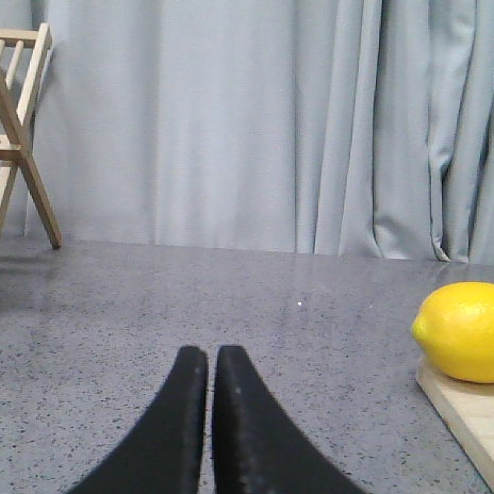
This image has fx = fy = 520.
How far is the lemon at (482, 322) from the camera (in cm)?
32.8
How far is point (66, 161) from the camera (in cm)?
70.2
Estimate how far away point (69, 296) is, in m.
0.52
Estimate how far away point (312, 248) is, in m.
0.73
